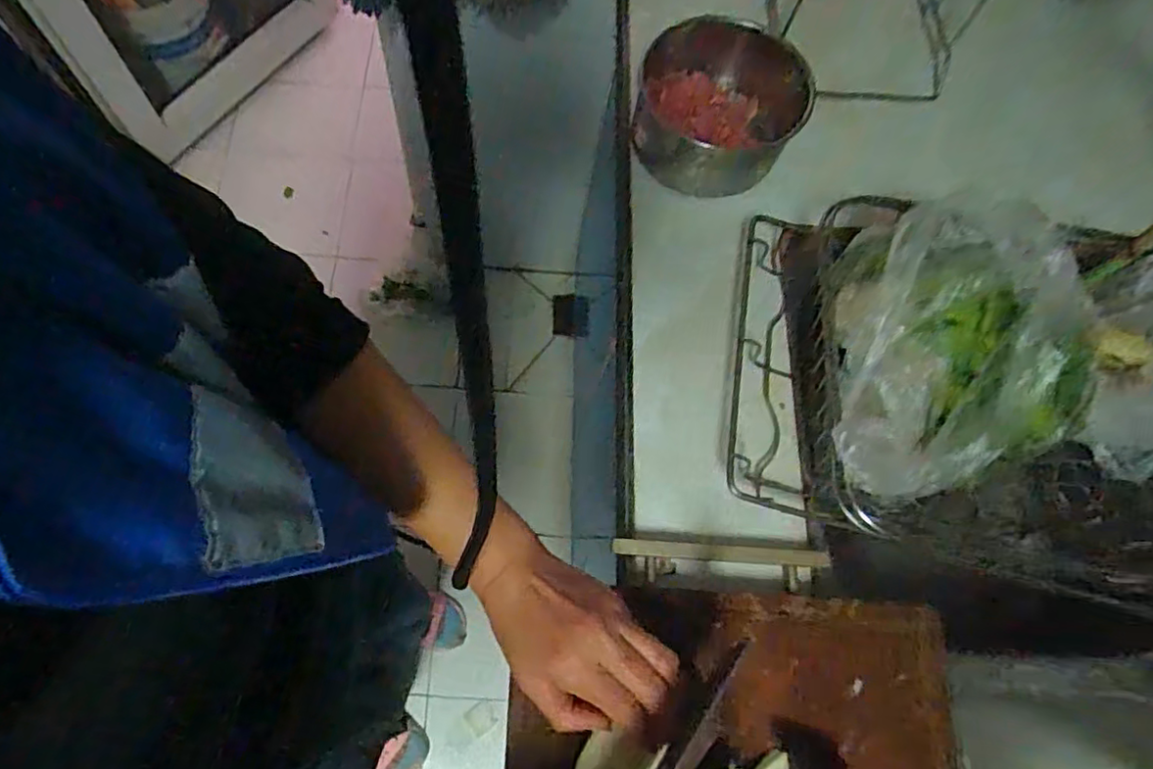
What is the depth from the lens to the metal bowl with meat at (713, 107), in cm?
50.7
